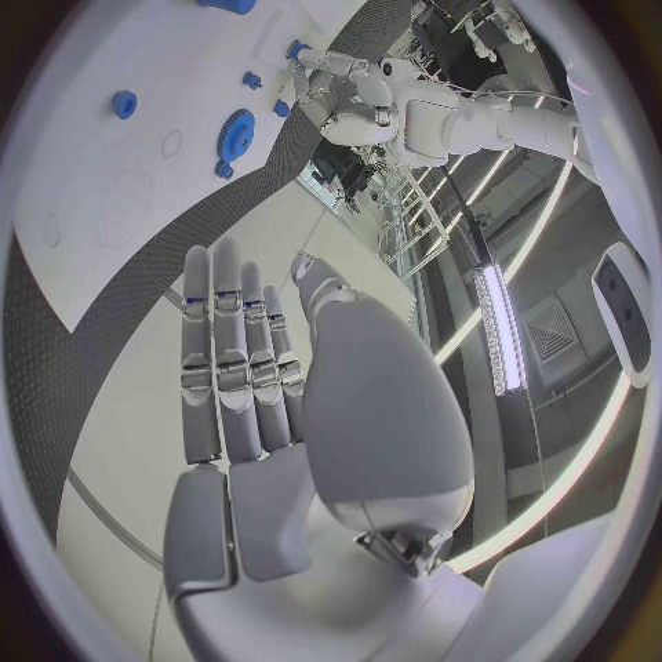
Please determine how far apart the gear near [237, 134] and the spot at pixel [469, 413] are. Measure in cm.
272.1 cm

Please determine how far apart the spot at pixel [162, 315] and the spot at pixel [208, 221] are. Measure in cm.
77.1 cm

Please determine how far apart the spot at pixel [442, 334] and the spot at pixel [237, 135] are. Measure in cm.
306.0 cm

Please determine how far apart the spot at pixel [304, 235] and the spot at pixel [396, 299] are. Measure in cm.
86.3 cm

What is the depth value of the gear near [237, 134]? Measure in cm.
16.4 cm

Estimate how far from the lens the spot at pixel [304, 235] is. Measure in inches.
50.3 in

